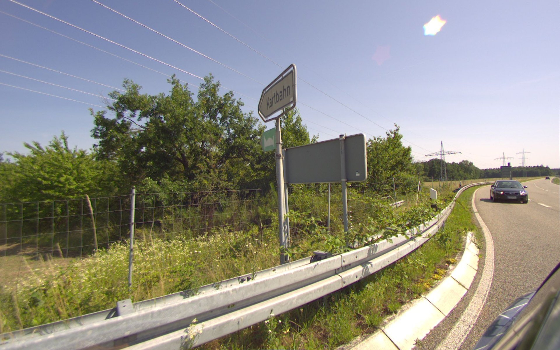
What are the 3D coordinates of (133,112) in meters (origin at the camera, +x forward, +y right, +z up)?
(13.86, -6.82, 2.74)

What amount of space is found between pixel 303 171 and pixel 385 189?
18961 mm

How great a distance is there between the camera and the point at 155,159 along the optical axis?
42.4ft

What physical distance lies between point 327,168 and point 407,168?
2200cm

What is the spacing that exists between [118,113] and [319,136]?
8722mm

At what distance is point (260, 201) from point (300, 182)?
573 cm

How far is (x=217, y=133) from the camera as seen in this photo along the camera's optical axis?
46.9 ft

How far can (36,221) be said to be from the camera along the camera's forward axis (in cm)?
1593

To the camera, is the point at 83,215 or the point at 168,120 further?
the point at 83,215

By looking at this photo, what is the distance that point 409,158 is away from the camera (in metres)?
25.3

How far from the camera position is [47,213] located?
54.8 feet

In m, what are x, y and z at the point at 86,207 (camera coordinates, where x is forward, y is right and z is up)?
(16.82, -11.00, -2.01)

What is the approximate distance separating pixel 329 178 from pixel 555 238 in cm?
618

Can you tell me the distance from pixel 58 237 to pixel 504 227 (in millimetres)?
19705

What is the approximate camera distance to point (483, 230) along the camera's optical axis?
7.71 meters

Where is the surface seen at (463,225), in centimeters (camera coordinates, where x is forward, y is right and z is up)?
(853, 550, -152)

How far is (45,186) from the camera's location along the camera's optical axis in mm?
16175

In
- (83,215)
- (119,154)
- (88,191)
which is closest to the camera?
(119,154)

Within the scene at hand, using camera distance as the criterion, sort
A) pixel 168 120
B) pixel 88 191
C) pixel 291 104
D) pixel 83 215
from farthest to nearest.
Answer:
pixel 88 191, pixel 83 215, pixel 168 120, pixel 291 104

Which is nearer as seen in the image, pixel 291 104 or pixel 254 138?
pixel 291 104

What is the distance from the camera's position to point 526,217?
36.3ft

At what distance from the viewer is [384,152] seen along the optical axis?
22.3 m
